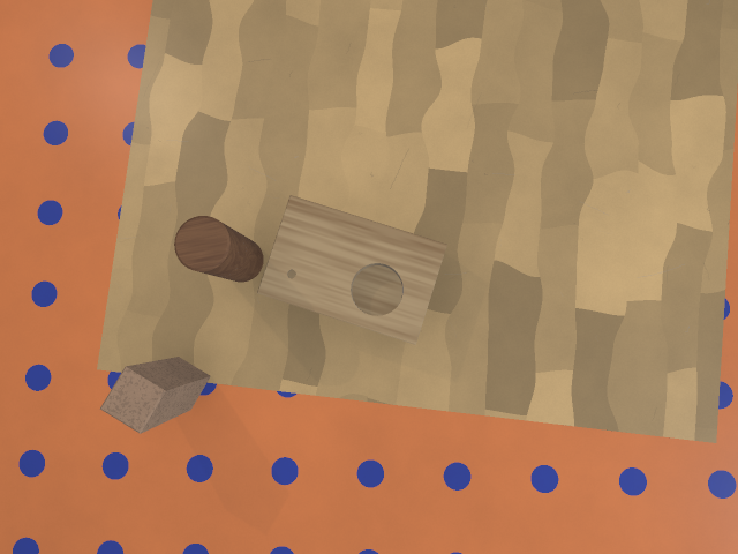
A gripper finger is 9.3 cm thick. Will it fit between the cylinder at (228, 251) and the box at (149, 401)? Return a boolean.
false
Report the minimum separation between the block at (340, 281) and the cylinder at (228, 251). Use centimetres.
about 0.8 cm
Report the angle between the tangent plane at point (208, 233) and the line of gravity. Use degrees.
about 90 deg
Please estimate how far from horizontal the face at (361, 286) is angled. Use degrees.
about 0 deg
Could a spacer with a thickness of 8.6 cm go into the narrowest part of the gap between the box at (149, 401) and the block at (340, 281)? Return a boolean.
false
